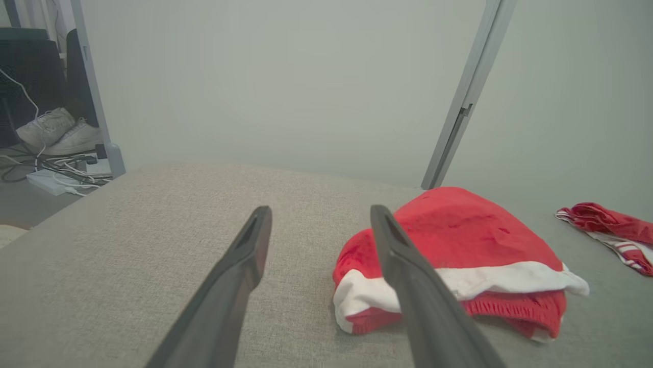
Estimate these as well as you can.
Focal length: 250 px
### If I drew a straight line from point (306, 282) to point (270, 141), how long would it be in mm?
~561 mm

### ok so point (270, 141) and point (487, 253), which one is further away from the camera in this shot
point (270, 141)

### is point (73, 327) more distant from the lens than point (410, 303)
(yes/no)
yes

### Estimate depth: point (579, 296). (in mm)
~259 mm

### Give the depth of point (531, 226) relative to the camera. (in mm)
~386 mm

### What distance is there between point (487, 253) and point (410, 303) in mm?
~209 mm

### Work out how far point (306, 282) is from the camera's viewpoint. (in mm)
~232 mm

### How far apart, point to point, are point (531, 226) and point (73, 327) in mm?
~555 mm

